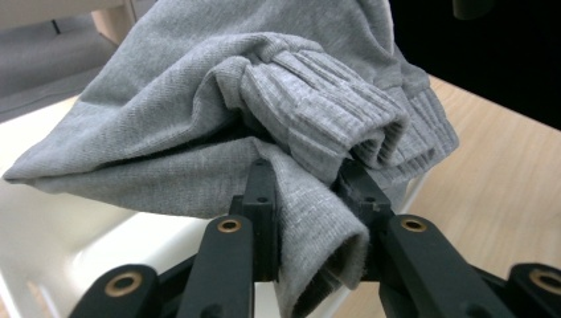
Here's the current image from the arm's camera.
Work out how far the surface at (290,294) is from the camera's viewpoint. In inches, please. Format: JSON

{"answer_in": 2.9}

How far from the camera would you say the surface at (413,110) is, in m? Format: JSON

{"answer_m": 0.167}

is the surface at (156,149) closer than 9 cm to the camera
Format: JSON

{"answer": false}

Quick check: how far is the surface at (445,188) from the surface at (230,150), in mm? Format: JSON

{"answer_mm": 299}

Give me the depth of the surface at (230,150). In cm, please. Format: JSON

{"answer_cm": 11.7}

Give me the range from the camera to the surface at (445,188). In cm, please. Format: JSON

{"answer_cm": 32.8}

